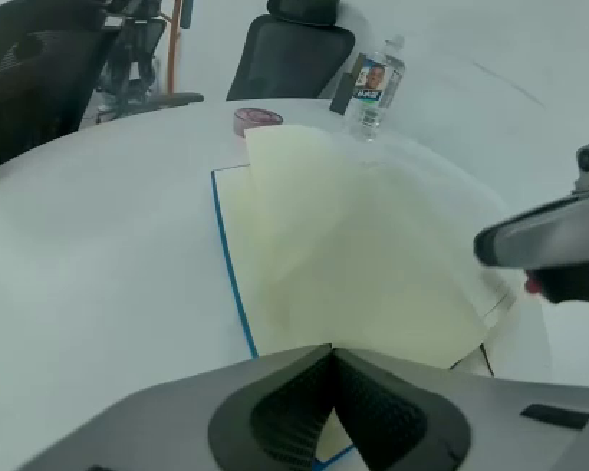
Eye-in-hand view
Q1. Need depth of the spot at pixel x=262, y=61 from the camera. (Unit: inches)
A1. Roughly 30.9 inches from the viewpoint.

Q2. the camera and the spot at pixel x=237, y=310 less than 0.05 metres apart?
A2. no

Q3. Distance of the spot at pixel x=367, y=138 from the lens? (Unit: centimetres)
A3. Estimated at 37.7 centimetres.

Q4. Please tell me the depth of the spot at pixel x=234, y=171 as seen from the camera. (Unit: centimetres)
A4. Depth: 20.8 centimetres.

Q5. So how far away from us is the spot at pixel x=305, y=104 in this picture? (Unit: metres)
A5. Its depth is about 0.479 metres.

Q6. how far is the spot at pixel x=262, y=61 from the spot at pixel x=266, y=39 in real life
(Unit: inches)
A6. The distance is about 3.9 inches.

